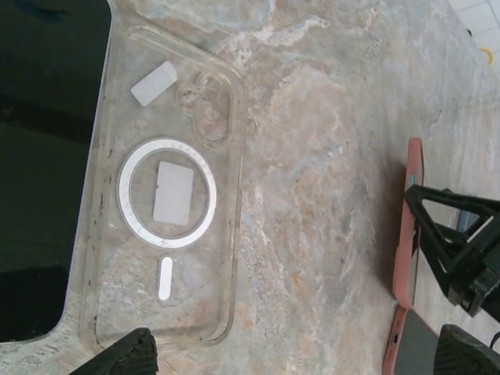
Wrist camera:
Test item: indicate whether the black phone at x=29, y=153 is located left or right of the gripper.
left

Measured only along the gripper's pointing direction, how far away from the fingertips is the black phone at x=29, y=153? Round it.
approx. 3 in

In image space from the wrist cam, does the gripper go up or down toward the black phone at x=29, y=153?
up

